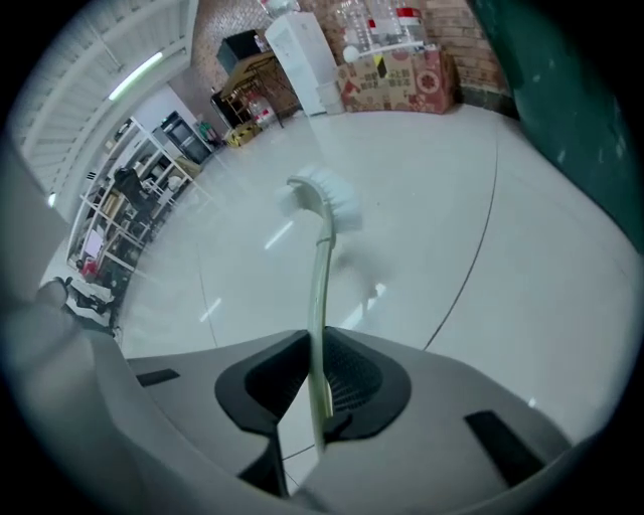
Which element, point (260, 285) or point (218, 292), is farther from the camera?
point (218, 292)

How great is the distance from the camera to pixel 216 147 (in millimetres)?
4704

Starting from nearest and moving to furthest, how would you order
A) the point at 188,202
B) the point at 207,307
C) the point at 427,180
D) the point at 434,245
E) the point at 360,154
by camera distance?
the point at 434,245
the point at 427,180
the point at 207,307
the point at 360,154
the point at 188,202

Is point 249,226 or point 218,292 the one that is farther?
point 249,226

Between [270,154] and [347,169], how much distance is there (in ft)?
2.220

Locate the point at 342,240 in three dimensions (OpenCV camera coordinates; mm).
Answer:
(47, -24, 301)

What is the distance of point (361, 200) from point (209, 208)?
90.4 centimetres

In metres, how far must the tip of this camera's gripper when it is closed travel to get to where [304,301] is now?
0.167

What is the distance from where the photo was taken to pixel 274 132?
4.235 ft

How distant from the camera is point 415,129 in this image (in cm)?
42.8

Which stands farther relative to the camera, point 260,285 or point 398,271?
point 260,285

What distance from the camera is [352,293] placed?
0.794 ft

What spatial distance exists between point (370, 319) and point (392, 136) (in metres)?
0.608

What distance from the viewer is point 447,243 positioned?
0.214m

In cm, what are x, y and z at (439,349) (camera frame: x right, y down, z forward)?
(16.2, 13.1, 15.3)

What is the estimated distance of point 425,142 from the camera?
0.368m

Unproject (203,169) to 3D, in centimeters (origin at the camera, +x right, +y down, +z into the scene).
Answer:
(-260.9, -188.5, 269.7)

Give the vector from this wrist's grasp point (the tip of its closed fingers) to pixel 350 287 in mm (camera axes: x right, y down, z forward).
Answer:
(60, 5, 142)

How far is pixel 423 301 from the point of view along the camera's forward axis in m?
0.193

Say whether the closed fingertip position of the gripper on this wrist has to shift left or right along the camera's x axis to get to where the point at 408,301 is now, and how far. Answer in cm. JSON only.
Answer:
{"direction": "right", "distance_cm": 13.9}

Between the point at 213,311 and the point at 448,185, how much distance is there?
0.661 meters

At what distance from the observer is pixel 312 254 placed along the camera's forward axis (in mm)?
313

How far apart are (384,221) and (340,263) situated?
0.121m

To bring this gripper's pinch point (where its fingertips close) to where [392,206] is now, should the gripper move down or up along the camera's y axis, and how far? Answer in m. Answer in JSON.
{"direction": "up", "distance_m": 0.150}

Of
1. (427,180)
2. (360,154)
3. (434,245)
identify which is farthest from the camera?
(360,154)

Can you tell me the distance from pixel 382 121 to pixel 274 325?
89.1 cm

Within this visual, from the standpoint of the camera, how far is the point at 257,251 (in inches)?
15.40
